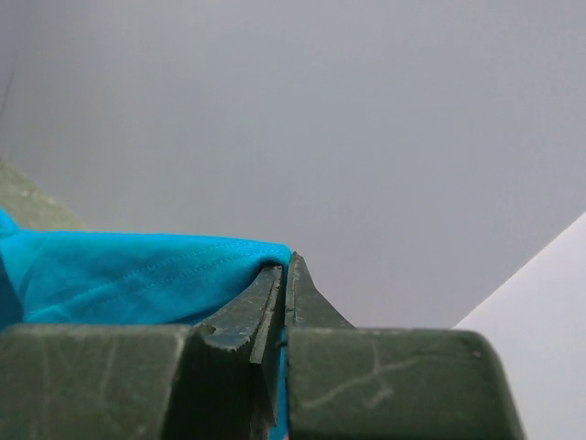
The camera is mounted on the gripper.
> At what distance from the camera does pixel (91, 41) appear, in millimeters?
about 785 mm
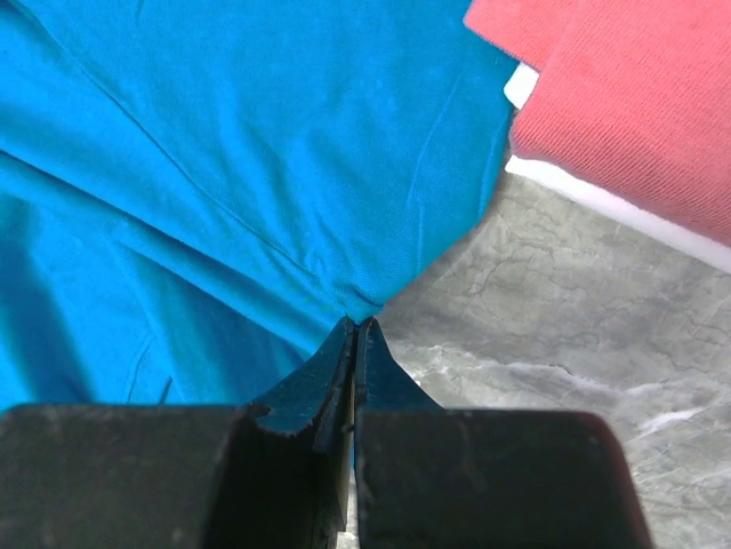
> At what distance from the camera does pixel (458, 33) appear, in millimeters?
about 127 mm
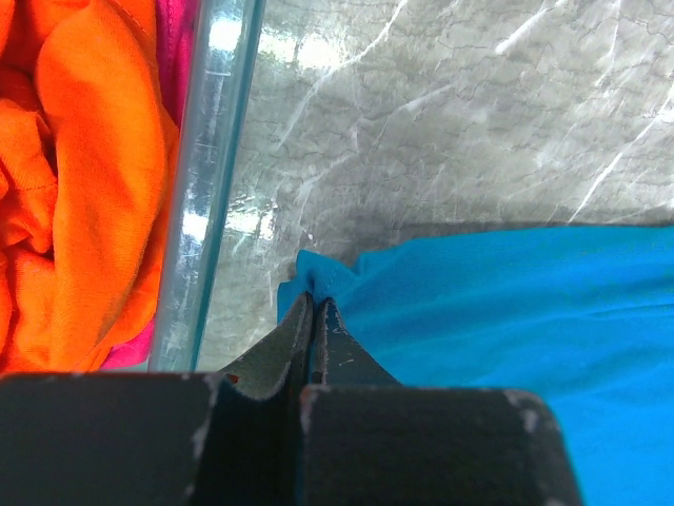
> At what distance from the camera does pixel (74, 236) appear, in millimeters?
about 116 mm
